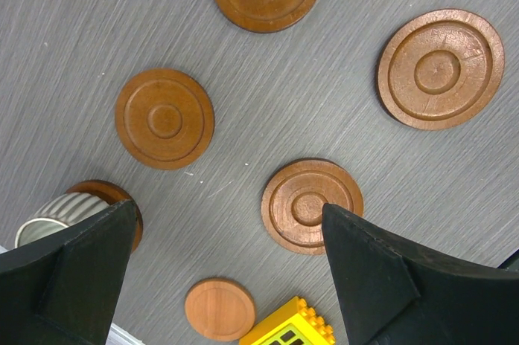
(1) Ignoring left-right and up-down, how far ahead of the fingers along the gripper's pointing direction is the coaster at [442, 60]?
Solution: 18.8 cm
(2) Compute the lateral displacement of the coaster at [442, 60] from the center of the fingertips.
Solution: 20.0 cm right
